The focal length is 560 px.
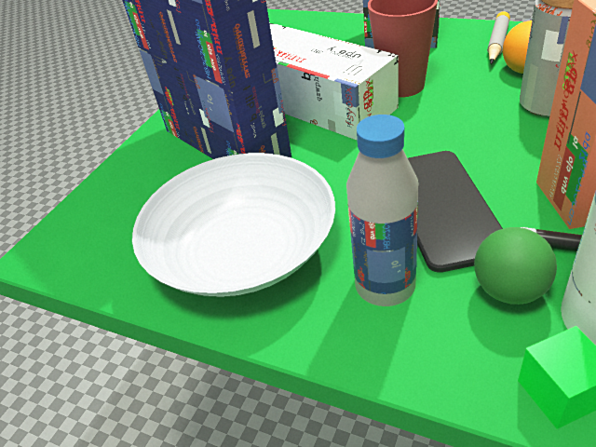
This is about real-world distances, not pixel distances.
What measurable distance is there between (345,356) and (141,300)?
0.599 feet

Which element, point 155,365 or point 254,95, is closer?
point 254,95

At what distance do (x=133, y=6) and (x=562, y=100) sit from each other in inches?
15.92

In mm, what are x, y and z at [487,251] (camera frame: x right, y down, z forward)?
(136, 20, 400)

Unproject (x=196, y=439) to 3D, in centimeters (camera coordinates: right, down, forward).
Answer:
(-20.0, 42.3, 109.3)

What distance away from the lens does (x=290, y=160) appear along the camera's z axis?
0.519 metres

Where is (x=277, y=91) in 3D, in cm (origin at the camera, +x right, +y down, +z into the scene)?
(-1.9, -12.7, 53.8)

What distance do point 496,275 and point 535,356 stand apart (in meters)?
0.066

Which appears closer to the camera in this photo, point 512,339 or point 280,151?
point 512,339

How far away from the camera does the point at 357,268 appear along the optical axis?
42.5 cm

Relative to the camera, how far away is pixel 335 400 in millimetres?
401

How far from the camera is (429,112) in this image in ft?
2.049

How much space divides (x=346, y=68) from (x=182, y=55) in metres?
0.171

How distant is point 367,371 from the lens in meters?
0.395

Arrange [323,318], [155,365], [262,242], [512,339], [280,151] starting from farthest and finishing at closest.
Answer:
[155,365], [280,151], [262,242], [323,318], [512,339]

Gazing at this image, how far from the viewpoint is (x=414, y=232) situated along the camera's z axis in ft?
1.300

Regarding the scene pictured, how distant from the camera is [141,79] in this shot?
226.7 cm

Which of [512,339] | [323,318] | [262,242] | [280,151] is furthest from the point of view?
[280,151]

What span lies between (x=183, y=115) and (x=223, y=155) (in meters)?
0.066

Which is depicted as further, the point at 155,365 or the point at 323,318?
the point at 155,365

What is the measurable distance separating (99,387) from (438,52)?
973 millimetres

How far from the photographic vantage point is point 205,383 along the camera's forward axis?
118.3 cm

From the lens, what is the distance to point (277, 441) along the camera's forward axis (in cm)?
106.7
